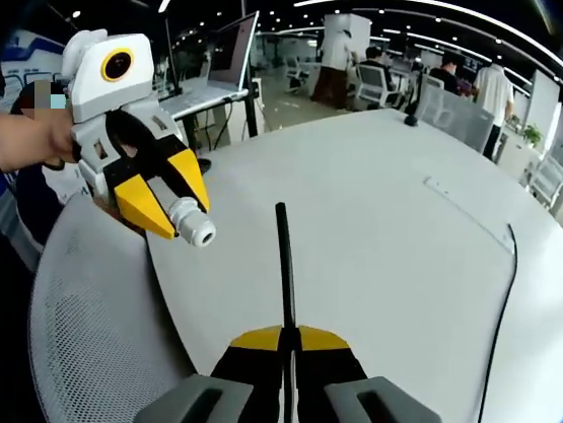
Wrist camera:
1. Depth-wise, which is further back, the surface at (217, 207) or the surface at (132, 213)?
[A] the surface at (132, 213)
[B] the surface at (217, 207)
[B] the surface at (217, 207)
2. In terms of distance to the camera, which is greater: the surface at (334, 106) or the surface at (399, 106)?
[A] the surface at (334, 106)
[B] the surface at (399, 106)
[A] the surface at (334, 106)
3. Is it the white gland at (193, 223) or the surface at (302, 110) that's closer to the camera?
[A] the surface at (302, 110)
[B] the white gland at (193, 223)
[B] the white gland at (193, 223)
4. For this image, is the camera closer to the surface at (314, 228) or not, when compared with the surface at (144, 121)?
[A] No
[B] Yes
[A] No
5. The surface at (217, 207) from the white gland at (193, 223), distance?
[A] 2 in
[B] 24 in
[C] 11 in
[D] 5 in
[C] 11 in
